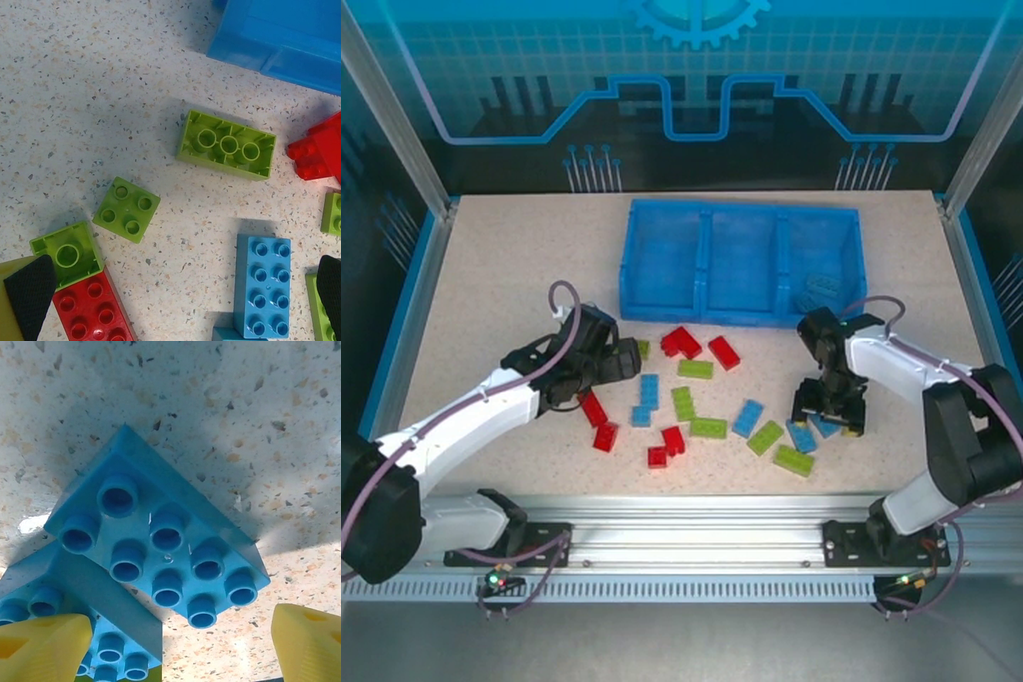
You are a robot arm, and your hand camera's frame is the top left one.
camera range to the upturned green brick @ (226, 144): 192 millimeters.
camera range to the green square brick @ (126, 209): 170 millimeters.
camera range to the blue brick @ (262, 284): 177 millimeters.
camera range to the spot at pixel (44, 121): 190 millimeters.
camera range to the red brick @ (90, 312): 161 millimeters.
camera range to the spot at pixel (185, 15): 217 millimeters.
